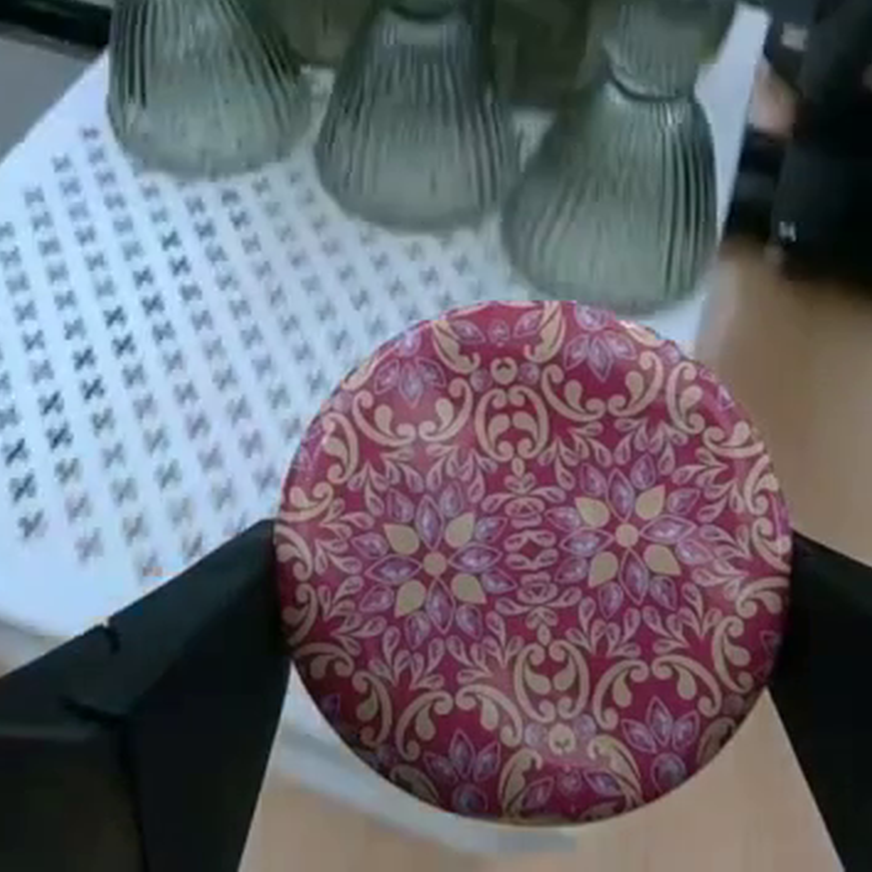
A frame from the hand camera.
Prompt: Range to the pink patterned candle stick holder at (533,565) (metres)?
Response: Approximately 0.093 m.

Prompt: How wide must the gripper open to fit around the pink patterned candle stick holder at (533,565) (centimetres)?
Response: Something like 5.9 cm.

